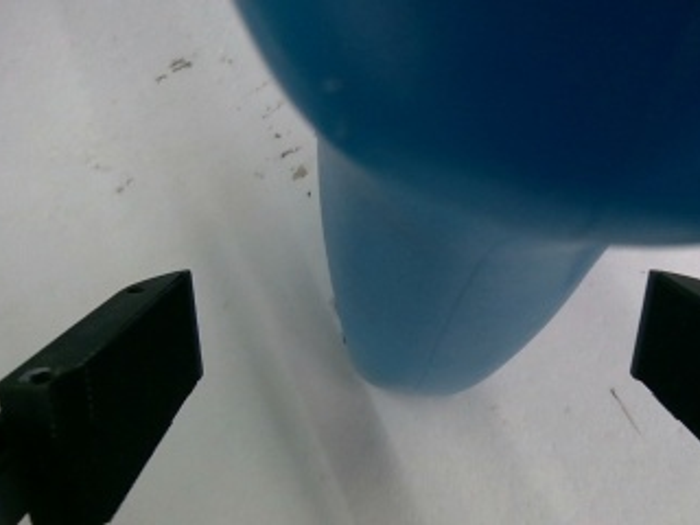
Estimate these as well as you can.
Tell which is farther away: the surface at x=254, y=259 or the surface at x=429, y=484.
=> surface at x=254, y=259
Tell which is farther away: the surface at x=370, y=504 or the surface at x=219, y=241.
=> surface at x=219, y=241
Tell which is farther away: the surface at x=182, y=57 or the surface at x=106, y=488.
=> surface at x=182, y=57
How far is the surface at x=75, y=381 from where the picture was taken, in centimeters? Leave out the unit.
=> 6.3
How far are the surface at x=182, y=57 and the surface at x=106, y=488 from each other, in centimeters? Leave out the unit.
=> 18.4
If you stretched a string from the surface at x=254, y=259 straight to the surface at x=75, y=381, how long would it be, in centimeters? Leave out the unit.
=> 11.2
